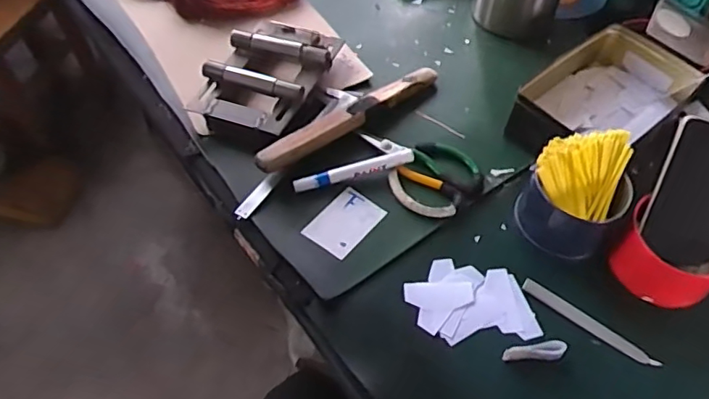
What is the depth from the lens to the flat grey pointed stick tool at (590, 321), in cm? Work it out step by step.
Edge pixels: (524, 281), (659, 367)
Physical span parallel to the image plane ≈ 15.8 cm
Apparent span = √((659 - 524)² + (367 - 281)²) = 160 px
Focal length ≈ 550 px
Distance = focal length × physical span / apparent span = 550 × 15.8 / 160 = 54.3 cm
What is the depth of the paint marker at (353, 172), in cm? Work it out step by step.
Edge pixels: (294, 187), (413, 154)
Physical span parallel to the image plane ≈ 14.4 cm
Apparent span = √((413 - 294)² + (187 - 154)²) = 123 px
Distance = focal length × physical span / apparent span = 550 × 14.4 / 123 = 64.4 cm
